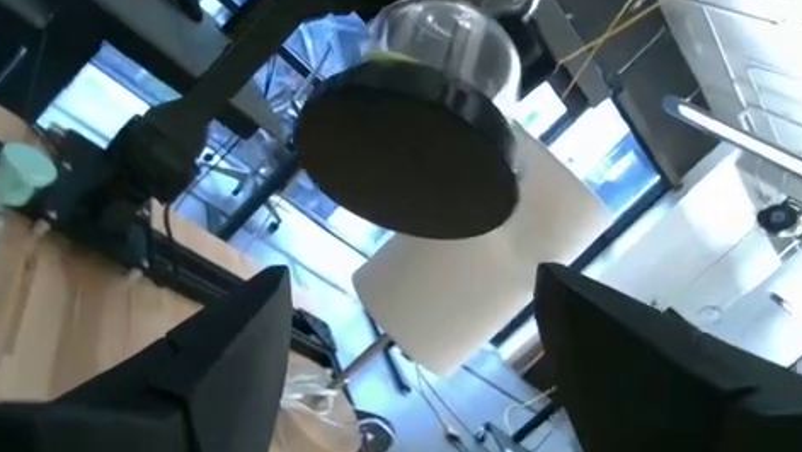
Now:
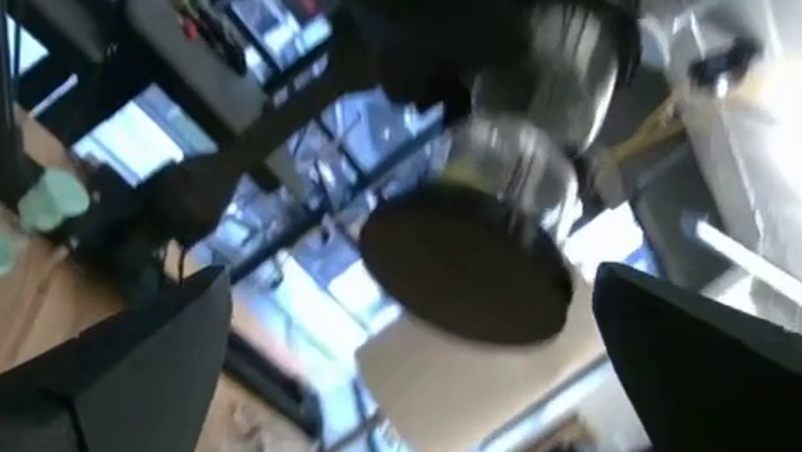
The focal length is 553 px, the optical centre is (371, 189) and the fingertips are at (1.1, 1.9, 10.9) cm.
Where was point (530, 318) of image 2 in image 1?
[488, 202]
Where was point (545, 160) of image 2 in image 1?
[481, 28]
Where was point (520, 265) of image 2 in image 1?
[467, 142]
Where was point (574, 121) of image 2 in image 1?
out of view
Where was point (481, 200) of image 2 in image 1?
[414, 76]
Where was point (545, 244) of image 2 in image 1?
[490, 113]
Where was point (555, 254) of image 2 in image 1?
[502, 121]
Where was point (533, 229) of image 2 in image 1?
[477, 100]
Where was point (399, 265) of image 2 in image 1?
[338, 166]
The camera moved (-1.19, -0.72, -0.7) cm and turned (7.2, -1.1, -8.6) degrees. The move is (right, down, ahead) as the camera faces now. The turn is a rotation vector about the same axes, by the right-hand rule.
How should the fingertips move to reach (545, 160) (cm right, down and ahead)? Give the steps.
Match in image 1: (481, 28)
Lens distortion: small
Without the rotation = (481, 28) rotated by (-7.2, 1.1, 8.6) degrees = (506, 119)
Shift in y = 119 - 160 = -41 px
Pixels from centre = 119 - 189 = -70 px
Depth = (focal length × move down - pixels from centre × move ahead) / shift = (553 × (-0.72) - (-70) × (-0.7)) / (-41) = (-398.16 - 49) / (-41) = -447.16 / (-41) = 10.9 cm
Right of the camera = (x - centre x) × depth / focal length = (545 - 371) × 10.9 / 553 = 3.4 cm
Down from the camera = (y - centre y) × depth / focal length = (160 - 189) × 10.9 / 553 = -0.6 cm
From the fingertips = (right, down, depth) - fingertips = (3.4, -0.6, 10.9) - (1.1, 1.9, 10.9) = (2.3, -2.5, 0.0) cm
Is that point where the fingertips would close? no
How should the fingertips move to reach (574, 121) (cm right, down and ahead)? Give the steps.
Match in image 1: out of view, so can't triangulate
Depth ≈ 13.3 cm
Right of the camera = (x - centre x) × depth / focal length = (574 - 371) × 13.3 / 553 = 4.9 cm
Down from the camera = (y - centre y) × depth / focal length = (121 - 189) × 13.3 / 553 = -1.6 cm
From the fingertips = (right, down, depth) - fingertips = (4.9, -1.6, 13.3) - (1.1, 1.9, 10.9) = (3.8, -3.5, 2.4) cm
Is that point where the fingertips would close? no
